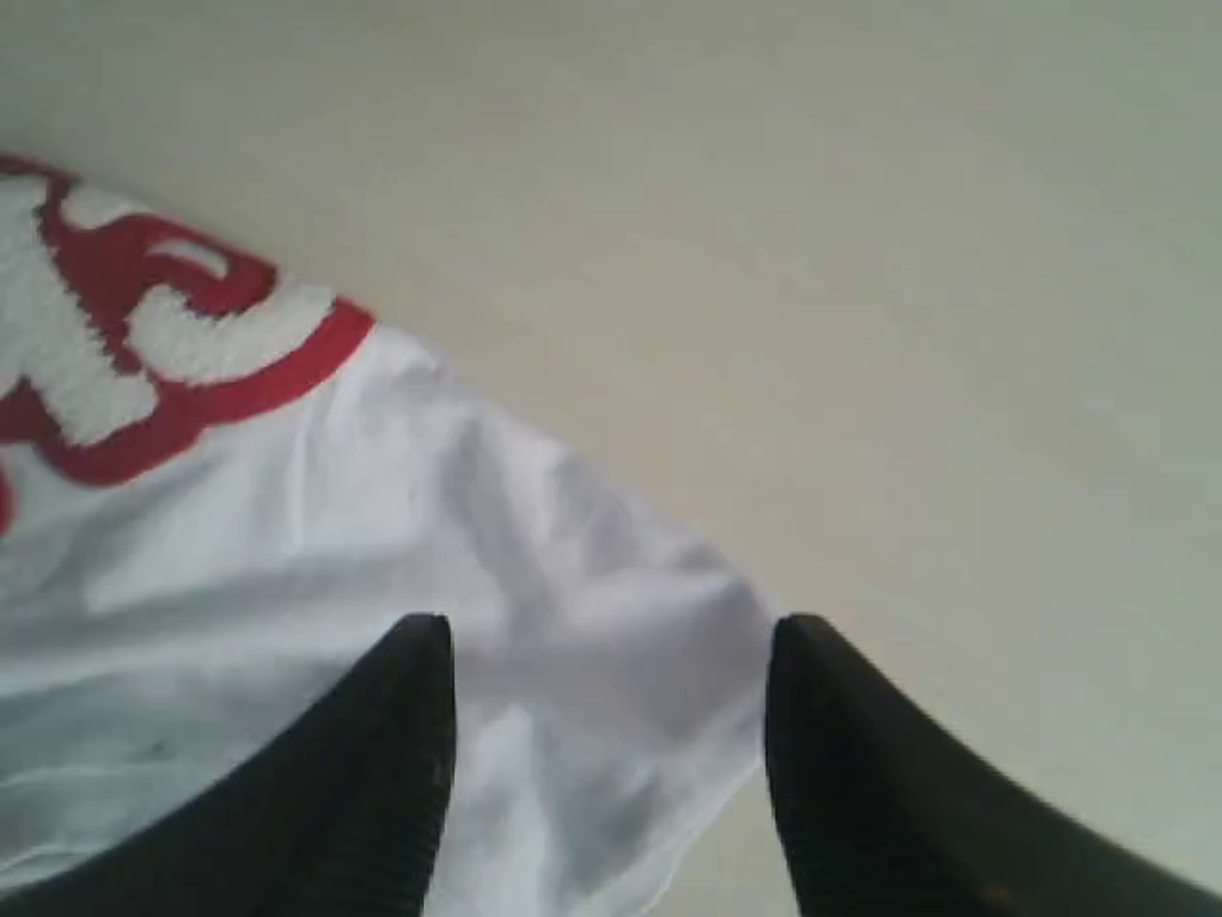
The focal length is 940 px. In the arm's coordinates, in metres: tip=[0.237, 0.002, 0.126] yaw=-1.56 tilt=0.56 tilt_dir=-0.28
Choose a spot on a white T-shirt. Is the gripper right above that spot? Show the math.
White T-shirt: pixel (575, 633)
Going straight down, the gripper lands at: (512, 631)
Gap right in the picture ≈ 0.018 m
Gap up in the picture ≈ 0.000 m
Picture right, in the arm's axes = (cos(yaw), sin(yaw)) = (cos(-1.56), sin(-1.56)) = (0.011, -1.000)
Picture up, in the arm's axes = (-sin(yaw), cos(yaw)) = (1.000, 0.011)
Move = gap right * picture right + gap up * picture up = 0.018 * (0.011, -1.000) + 0.000 * (1.000, 0.011) = (0.000, -0.018) m
Goal = tip + move = (0.237, 0.002) + (0.000, -0.018) = (0.237, -0.016) m
Distance to move = sqrt(0.000^2 + (-0.018)^2) = 0.018 m
Lined up (within 0.02 m)? 0.018 < 0.02, so yes
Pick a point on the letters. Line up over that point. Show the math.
Letters: pixel (134, 344)
Going straight down, the gripper lands at: (512, 631)
Gap right in the picture ≈ -0.100 m
Gap up in the picture ≈ 0.073 m
Picture right, in the arm's axes = (cos(yaw), sin(yaw)) = (cos(-1.56), sin(-1.56)) = (0.011, -1.000)
Picture up, in the arm's axes = (-sin(yaw), cos(yaw)) = (1.000, 0.011)
Move = gap right * picture right + gap up * picture up = -0.100 * (0.011, -1.000) + 0.073 * (1.000, 0.011) = (0.072, 0.101) m
Goal = tip + move = (0.237, 0.002) + (0.072, 0.101) = (0.309, 0.103) m
Distance to move = sqrt(0.072^2 + 0.101^2) = 0.124 m
Lined up to begin with (within 0.02 m)? 0.124 >= 0.02, so no
